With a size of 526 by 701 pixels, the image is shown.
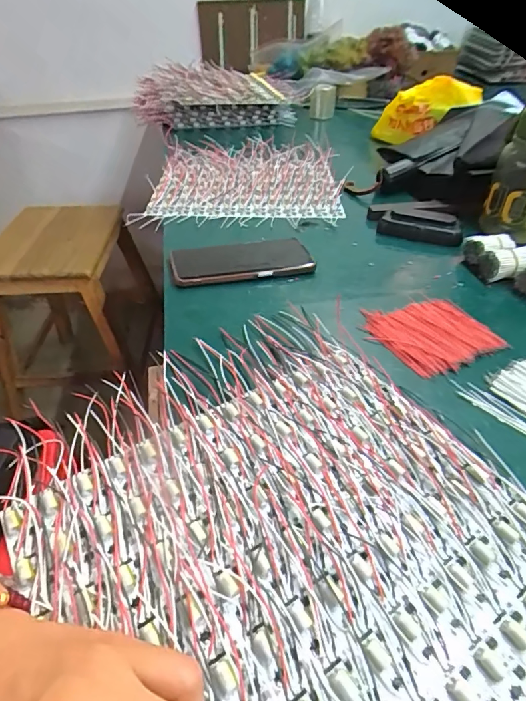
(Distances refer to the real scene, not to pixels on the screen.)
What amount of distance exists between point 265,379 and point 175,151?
1.885 feet

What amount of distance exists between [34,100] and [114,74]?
306 mm

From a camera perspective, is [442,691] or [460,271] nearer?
[442,691]

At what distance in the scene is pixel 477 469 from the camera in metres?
0.299

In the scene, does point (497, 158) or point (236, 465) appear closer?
point (236, 465)

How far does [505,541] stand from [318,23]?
1214mm

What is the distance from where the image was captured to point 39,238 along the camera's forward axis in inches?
44.47

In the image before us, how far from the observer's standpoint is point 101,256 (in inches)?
43.14

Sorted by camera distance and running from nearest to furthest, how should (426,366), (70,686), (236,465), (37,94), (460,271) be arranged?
(70,686) → (236,465) → (426,366) → (460,271) → (37,94)

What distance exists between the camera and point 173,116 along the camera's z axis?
0.933 m

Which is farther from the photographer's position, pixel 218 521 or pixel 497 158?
pixel 497 158

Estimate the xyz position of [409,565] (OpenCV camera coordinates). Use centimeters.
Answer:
(8.6, 12.7, 25.3)

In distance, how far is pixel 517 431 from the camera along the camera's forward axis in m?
0.330

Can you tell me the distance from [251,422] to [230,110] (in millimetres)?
825

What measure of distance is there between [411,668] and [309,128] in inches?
39.34

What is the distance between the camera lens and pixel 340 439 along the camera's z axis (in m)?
0.313

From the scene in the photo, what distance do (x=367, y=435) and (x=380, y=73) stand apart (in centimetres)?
97.6

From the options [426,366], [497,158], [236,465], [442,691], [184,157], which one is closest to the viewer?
[442,691]

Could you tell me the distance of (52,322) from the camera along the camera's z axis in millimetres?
1456

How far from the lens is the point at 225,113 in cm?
93.0

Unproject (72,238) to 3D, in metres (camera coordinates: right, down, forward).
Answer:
(-0.484, -0.286, 1.098)

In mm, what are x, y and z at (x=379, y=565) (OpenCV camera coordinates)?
(68, 126, 252)

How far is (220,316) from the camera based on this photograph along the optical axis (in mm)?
436
